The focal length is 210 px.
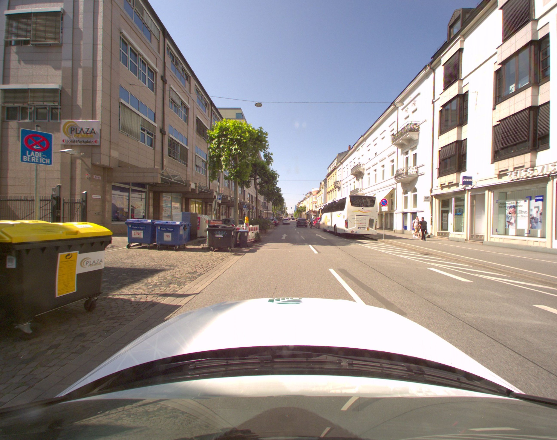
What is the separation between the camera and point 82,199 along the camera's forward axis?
11.8 meters

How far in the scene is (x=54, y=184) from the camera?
40.0 ft

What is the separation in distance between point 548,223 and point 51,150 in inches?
708

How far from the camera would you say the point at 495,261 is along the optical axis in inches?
309

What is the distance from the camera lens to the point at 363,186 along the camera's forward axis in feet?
110

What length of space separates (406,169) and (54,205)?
1054 inches

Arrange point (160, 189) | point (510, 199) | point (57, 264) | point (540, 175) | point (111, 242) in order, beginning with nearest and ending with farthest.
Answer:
point (57, 264), point (111, 242), point (540, 175), point (510, 199), point (160, 189)

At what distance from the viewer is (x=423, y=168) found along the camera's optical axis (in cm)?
1892

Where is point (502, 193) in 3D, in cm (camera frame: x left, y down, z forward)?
(-1356, -156, 1287)

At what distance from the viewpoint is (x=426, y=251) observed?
10472 mm

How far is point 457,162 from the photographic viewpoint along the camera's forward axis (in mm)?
15021

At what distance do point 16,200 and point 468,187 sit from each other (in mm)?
28138

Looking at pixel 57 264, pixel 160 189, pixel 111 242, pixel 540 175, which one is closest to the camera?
pixel 57 264

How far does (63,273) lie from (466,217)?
1930 cm

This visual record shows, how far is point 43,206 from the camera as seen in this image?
12.2 metres

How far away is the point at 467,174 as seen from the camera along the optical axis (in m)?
14.3

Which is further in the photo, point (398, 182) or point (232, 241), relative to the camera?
point (398, 182)

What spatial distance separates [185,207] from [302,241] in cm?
1599

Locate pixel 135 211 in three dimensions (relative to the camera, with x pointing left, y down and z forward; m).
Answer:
(11.04, -0.54, 15.66)

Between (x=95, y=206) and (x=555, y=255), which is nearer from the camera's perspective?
(x=555, y=255)

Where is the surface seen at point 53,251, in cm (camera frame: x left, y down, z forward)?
(314, 45, 285)

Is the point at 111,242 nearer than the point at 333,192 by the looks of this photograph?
Yes

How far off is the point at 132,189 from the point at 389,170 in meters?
26.7
